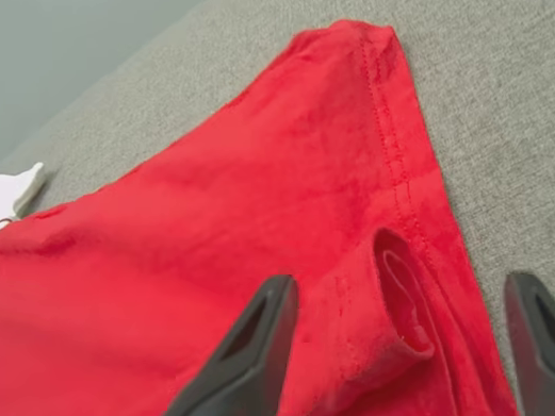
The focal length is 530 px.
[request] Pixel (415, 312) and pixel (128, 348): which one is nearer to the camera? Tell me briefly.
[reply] Between pixel (415, 312) and pixel (128, 348), the one that comes first in depth is pixel (415, 312).
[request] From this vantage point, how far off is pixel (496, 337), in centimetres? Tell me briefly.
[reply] The z-distance from the camera to pixel (496, 337) is 13.9 centimetres.
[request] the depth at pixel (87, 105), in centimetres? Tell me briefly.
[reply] From where the picture was taken, pixel (87, 105) is about 43.9 centimetres away.
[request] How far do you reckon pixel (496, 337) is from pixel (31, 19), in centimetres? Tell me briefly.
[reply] Going straight from pixel (496, 337) to pixel (31, 19) covers 75.3 centimetres.
